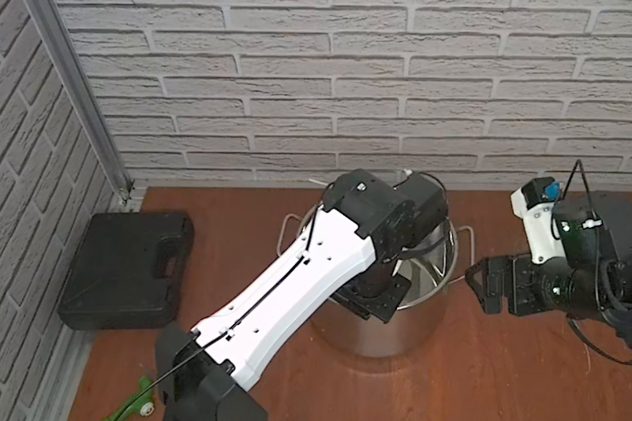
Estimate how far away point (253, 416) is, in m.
0.52
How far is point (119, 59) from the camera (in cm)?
103.5
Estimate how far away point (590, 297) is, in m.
0.54
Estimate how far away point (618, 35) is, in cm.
99.8
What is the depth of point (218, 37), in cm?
100.2
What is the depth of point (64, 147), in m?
1.04
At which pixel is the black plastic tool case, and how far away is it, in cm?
(127, 273), 101.2 cm
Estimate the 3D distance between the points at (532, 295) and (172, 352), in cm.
37.4
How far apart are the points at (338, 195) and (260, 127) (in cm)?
64.3
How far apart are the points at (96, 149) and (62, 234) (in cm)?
21.2
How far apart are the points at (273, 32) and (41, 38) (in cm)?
38.7
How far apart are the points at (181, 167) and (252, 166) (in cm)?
15.5
